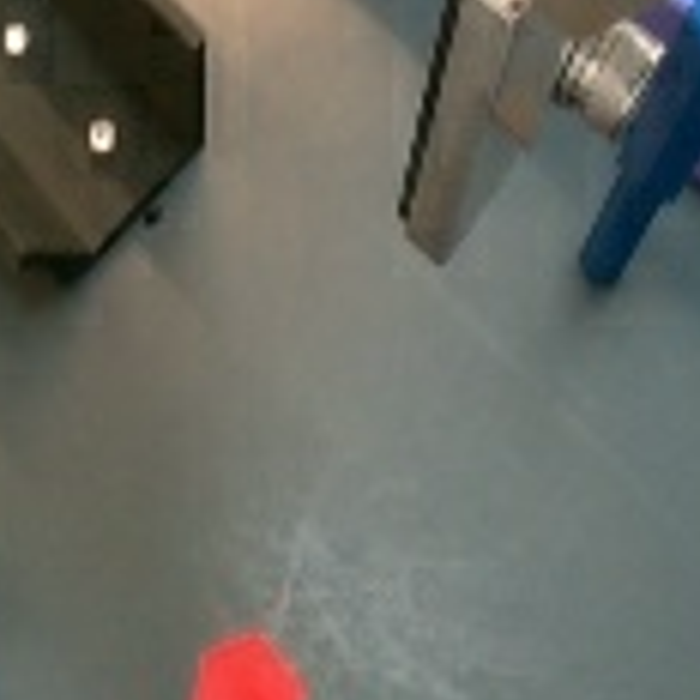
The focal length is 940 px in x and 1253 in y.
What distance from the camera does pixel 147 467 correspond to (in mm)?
308

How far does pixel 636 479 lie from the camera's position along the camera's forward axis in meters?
0.334

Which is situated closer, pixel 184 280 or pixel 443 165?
pixel 443 165

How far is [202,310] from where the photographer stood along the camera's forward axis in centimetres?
33.0

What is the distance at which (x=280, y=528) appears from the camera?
1.012 ft

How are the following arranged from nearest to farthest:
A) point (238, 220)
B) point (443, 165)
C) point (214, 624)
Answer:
point (443, 165)
point (214, 624)
point (238, 220)

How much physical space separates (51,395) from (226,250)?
7.4 cm

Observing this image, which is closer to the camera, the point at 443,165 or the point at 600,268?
the point at 443,165

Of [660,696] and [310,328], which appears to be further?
[310,328]

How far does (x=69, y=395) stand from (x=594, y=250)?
18.6cm

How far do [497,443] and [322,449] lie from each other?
0.191 ft

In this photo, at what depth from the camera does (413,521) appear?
1.039 feet

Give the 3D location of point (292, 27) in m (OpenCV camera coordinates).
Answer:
(-0.023, -0.099, 0.379)

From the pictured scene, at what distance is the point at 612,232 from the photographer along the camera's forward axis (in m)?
0.334

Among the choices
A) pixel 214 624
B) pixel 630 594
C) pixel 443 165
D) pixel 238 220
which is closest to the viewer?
pixel 443 165

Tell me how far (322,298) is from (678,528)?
12.6 cm

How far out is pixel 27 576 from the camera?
0.290 meters

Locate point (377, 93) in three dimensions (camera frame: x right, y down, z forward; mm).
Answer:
(11, -76, 373)

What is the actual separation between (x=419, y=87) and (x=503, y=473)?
120mm

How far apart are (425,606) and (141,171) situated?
0.147 m

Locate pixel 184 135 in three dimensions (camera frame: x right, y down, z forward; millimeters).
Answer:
(-61, -59, 342)

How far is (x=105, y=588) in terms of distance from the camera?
293 mm

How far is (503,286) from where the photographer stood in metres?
0.351
